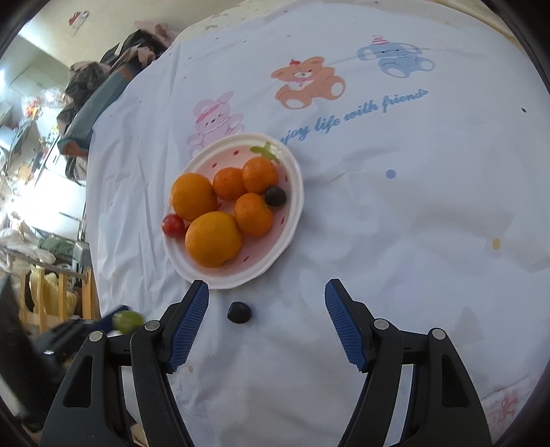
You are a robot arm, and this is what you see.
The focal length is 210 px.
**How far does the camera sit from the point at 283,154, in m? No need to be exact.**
The point at 283,154 sits about 0.23 m away.

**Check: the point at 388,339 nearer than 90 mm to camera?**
yes

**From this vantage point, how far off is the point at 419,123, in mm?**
Roughly 173 mm from the viewpoint.

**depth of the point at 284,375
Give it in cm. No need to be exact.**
It's roughly 17 cm from the lens.

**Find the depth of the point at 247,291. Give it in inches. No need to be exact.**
Approximately 9 in.

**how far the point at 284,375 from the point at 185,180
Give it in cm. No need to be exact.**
It comes to 24 cm.

